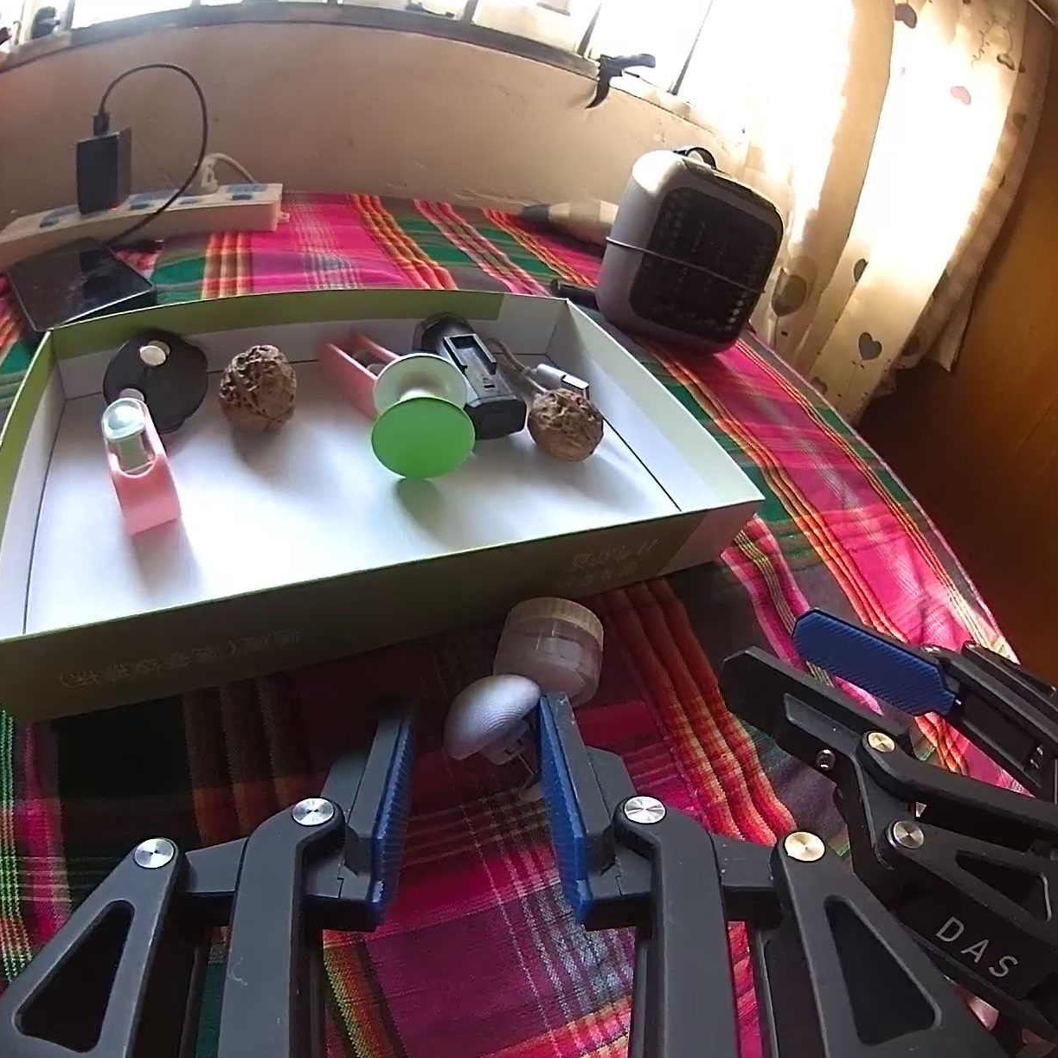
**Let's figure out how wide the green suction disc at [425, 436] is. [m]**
0.033

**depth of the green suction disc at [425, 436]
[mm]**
167

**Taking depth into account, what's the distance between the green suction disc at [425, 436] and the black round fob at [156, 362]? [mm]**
103

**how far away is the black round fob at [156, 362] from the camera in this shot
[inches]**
6.1

